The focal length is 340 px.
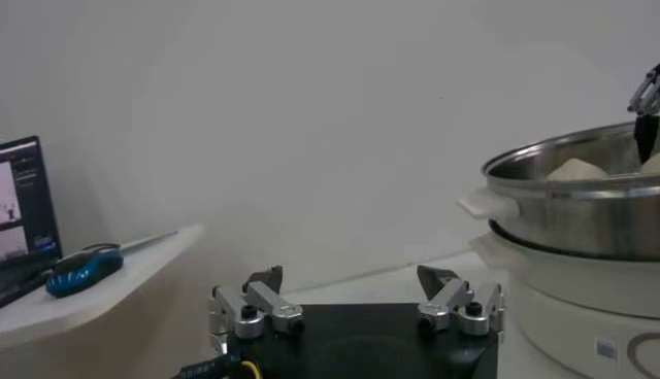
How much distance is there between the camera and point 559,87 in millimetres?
651

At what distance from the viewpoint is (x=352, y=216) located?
0.714 metres

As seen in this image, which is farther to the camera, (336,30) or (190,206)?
(190,206)

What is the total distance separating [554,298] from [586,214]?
0.353ft

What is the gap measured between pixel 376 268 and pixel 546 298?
401mm

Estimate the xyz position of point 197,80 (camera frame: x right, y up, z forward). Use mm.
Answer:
(-271, 223, 674)

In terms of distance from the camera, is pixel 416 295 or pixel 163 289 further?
pixel 163 289

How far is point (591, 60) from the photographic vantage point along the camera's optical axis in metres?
0.639

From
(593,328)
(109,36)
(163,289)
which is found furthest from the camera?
(163,289)

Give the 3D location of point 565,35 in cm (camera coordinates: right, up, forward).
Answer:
(43.8, 29.6, 63.2)

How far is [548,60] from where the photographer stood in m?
0.642

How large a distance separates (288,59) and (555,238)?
1.786 ft

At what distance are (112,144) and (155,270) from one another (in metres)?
0.399

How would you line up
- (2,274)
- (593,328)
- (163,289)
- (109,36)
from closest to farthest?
(593,328), (2,274), (109,36), (163,289)

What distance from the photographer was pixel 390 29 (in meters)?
0.642

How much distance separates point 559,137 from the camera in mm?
499

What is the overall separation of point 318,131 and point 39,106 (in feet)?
1.910

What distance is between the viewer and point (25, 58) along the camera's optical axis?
2.227ft

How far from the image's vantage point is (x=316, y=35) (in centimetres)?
64.9

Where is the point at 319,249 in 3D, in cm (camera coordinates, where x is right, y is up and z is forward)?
(-3.0, -12.3, 73.0)

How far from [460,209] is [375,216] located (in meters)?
0.176

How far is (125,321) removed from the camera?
2.576 feet
